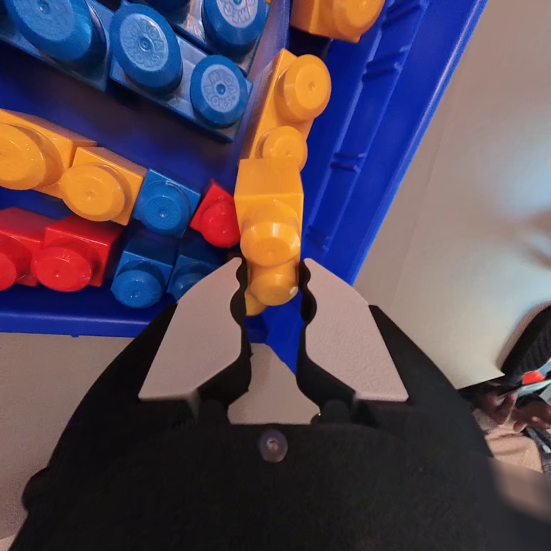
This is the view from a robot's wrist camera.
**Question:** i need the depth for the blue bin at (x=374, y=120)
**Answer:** around 0.124 meters

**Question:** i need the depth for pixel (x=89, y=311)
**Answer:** around 0.156 meters

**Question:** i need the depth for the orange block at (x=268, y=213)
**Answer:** around 0.106 meters

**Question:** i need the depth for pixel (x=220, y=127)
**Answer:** around 0.134 meters

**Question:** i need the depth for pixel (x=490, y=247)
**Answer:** around 0.321 meters

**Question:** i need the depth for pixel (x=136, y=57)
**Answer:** around 0.099 meters

